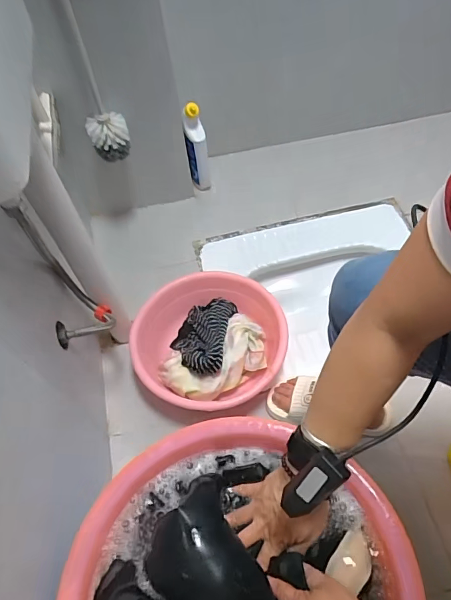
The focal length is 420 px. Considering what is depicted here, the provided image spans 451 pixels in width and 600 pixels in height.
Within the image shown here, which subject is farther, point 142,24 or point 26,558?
point 142,24

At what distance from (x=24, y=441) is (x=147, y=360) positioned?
32.7 centimetres

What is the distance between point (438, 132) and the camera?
1285mm

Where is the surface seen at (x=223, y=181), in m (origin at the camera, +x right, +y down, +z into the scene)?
(-0.003, -0.329, 1.211)

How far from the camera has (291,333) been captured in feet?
3.100

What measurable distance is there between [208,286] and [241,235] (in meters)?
0.221

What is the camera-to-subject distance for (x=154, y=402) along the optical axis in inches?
31.92

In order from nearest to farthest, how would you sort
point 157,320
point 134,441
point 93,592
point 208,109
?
point 93,592
point 134,441
point 157,320
point 208,109

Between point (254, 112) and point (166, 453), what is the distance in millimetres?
910

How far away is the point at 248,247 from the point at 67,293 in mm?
476

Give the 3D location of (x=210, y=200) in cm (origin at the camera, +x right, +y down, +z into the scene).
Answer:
(-3.9, -27.4, 120.6)

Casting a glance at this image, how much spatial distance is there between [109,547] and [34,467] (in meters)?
0.331

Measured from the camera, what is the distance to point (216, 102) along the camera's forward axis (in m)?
1.059

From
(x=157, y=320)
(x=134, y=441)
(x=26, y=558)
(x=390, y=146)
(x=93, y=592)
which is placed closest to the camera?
(x=93, y=592)

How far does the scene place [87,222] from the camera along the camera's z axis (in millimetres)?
1141

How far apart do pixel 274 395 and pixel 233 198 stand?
2.122 feet

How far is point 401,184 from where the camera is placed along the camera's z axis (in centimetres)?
135.5

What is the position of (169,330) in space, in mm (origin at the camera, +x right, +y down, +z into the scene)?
(-126, 70, 968)

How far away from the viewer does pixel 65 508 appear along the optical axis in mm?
701

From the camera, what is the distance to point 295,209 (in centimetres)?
134.0

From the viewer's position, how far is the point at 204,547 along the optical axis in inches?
15.83

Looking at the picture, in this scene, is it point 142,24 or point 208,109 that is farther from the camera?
point 208,109

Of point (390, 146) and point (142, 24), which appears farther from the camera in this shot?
point (390, 146)
